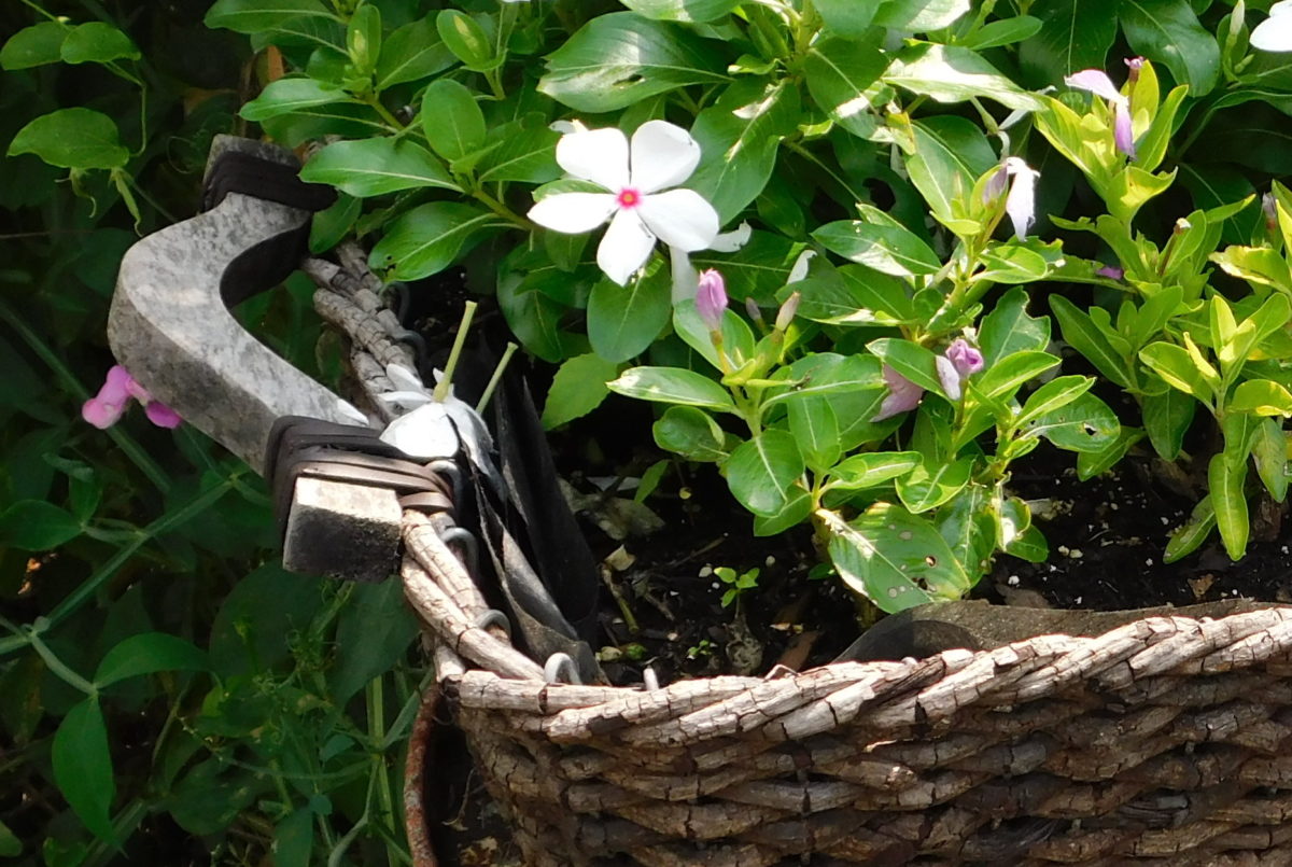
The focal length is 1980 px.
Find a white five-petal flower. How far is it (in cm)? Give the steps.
Position in the image: (631, 194)
Edge pixels: (542, 199), (716, 211)
Apparent size = √((716 - 542)² + (211 - 199)²) = 174 px
Actual size ≈ 4.1 cm
Distance from the camera = focal length × actual size / apparent size = 1980 × 4.1 / 174 = 46.7 cm
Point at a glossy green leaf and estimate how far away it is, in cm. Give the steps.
Position in the image: (627, 64)
Edge pixels: (543, 77), (717, 52)
Apparent size = √((717 - 543)² + (77 - 52)²) = 176 px
Actual size ≈ 4.3 cm
Distance from the camera = focal length × actual size / apparent size = 1980 × 4.3 / 176 = 48.4 cm
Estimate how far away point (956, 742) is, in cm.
41.2
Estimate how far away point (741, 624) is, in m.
0.532
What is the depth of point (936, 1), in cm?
46.5
